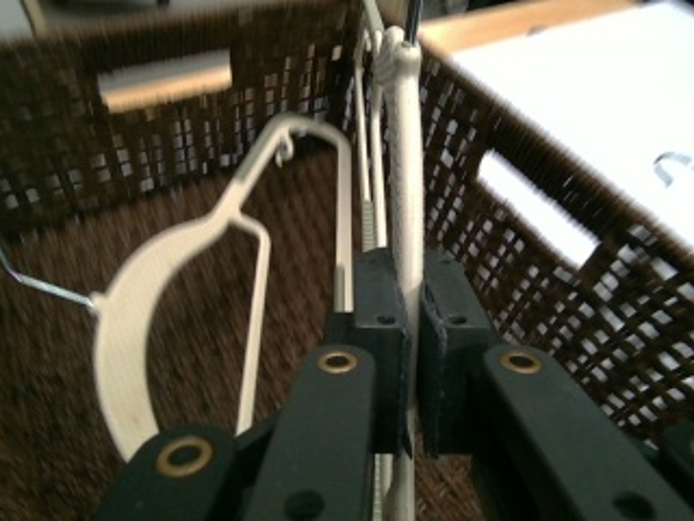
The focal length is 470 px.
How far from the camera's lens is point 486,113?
24.4cm

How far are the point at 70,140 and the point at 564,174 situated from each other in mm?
269

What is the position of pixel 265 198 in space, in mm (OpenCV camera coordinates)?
(-58, -44, 335)

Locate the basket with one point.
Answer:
[564,250]

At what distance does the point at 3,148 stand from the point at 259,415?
0.654 ft

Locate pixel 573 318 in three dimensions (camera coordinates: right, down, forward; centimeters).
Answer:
(12.0, 3.0, 24.6)

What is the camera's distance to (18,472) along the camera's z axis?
193 millimetres

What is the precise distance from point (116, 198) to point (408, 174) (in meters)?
0.279

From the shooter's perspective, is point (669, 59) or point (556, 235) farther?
point (669, 59)

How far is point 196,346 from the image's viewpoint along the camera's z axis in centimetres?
26.6

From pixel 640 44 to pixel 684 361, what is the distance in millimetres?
540

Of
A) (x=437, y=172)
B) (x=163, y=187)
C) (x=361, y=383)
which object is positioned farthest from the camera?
(x=163, y=187)

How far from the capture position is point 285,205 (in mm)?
333

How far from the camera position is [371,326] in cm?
7.9

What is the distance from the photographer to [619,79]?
20.41 inches

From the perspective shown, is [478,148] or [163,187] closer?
[478,148]

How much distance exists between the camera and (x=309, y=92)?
34.3 centimetres

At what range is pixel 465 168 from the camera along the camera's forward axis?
0.899 ft
